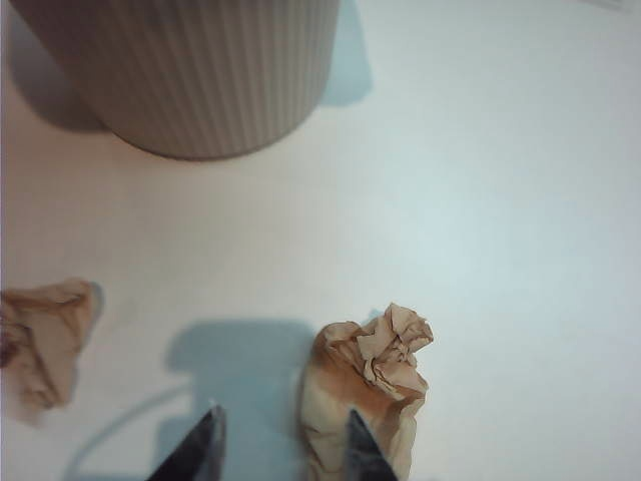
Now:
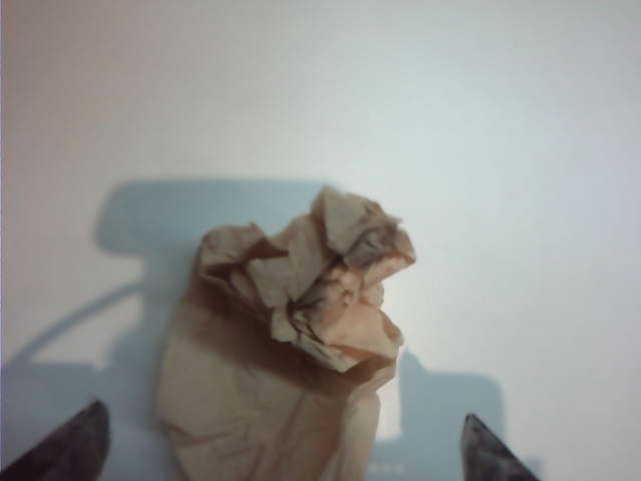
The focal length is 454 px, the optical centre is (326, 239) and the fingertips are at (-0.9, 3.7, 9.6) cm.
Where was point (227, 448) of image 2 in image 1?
[338, 440]
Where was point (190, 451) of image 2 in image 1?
[318, 441]
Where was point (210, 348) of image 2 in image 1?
[324, 388]
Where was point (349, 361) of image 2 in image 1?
[401, 394]
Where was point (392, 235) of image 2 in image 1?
[422, 326]
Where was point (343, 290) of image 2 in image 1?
[399, 352]
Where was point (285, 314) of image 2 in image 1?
[370, 365]
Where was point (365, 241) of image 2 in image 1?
[409, 328]
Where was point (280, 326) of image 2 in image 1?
[368, 371]
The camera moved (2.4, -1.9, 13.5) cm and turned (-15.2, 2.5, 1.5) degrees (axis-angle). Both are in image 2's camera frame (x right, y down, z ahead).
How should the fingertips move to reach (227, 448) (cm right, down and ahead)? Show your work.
Same point in image 1: (338, 440)
Lens distortion: small
With the camera's turn undone = (338, 440) rotated by (15.2, -2.5, -1.5) degrees = (321, 308)
Shift in y = 308 - 448 = -140 px
Pixels from centre = 308 - 239 = 69 px
Depth = (focal length · move down - pixels from centre · move ahead) / shift = (454 · (-1.9) - 69 · 13.5) / (-140) = (-862.6 - 931.5) / (-140) = -1794.1 / (-140) = 12.8 cm
Right of the camera = (x - centre x) · depth / focal length = (227 - 326) · 12.8 / 454 = -2.8 cm
Down from the camera = (y - centre y) · depth / focal length = (448 - 239) · 12.8 / 454 = 5.9 cm
From the fingertips = (right, down, depth) - fingertips = (-2.8, 5.9, 12.8) - (-0.9, 3.7, 9.6) = (-1.9, 2.2, 3.2) cm
Would closing now pinch that exact spot? no
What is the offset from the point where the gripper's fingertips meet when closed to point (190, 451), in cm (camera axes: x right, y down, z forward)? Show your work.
Same point in image 1: (318, 441)
Lens distortion: small
With the camera's turn undone = (318, 441) rotated by (15.2, -2.5, -1.5) degrees = (303, 310)
Shift in y = 310 - 451 = -141 px
Pixels from centre = 310 - 239 = 71 px
Depth = (focal length · move down - pixels from centre · move ahead) / shift = (454 · (-1.9) - 71 · 13.5) / (-141) = (-862.6 - 958.5) / (-141) = -1821.1 / (-141) = 12.9 cm
Right of the camera = (x - centre x) · depth / focal length = (190 - 326) · 12.9 / 454 = -3.9 cm
Down from the camera = (y - centre y) · depth / focal length = (451 - 239) · 12.9 / 454 = 6.0 cm
From the fingertips = (right, down, depth) - fingertips = (-3.9, 6.0, 12.9) - (-0.9, 3.7, 9.6) = (-3.0, 2.3, 3.3) cm
Would closing now pinch that exact spot? no
